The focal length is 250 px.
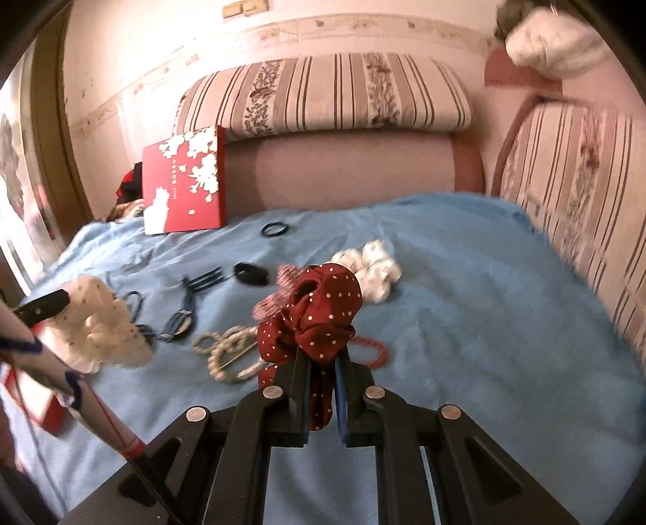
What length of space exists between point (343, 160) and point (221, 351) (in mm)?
459

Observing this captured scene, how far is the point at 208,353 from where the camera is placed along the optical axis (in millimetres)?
246

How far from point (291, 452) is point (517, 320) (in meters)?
0.28

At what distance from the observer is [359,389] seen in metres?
0.08

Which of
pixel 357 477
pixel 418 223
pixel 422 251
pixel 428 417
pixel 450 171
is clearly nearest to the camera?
pixel 428 417

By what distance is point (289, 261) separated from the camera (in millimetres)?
367

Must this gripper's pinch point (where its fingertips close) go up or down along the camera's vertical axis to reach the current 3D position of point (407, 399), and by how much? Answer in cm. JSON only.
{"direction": "down", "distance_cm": 6.8}

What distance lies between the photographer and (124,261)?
1.428 ft

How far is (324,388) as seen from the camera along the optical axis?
0.339 feet

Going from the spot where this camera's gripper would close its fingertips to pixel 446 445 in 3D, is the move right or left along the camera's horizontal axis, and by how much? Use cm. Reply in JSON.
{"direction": "right", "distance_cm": 3.4}

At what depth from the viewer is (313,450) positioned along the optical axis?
0.16m

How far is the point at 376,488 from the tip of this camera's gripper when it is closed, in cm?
12.4

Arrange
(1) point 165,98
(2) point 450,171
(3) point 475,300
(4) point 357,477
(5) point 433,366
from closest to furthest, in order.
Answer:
1. (4) point 357,477
2. (5) point 433,366
3. (3) point 475,300
4. (2) point 450,171
5. (1) point 165,98

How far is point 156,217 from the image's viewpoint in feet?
1.64

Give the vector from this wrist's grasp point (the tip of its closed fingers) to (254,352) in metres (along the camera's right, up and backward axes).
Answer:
(-0.068, -0.040, -0.117)

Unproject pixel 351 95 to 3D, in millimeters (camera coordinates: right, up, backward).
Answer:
(70, 390, -418)

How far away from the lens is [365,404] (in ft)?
0.24

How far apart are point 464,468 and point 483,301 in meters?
0.27

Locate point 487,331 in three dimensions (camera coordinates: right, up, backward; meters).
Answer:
(0.186, -0.058, -0.224)

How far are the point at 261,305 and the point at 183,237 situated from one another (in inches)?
13.30

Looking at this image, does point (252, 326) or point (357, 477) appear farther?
point (252, 326)

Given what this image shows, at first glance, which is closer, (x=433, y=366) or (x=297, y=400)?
(x=297, y=400)

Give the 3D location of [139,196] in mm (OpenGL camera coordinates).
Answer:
(-605, 277, -641)

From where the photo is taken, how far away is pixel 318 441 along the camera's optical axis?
6.63 inches

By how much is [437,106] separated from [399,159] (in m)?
0.16

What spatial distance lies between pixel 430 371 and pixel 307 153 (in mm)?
497

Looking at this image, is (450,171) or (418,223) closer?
(418,223)
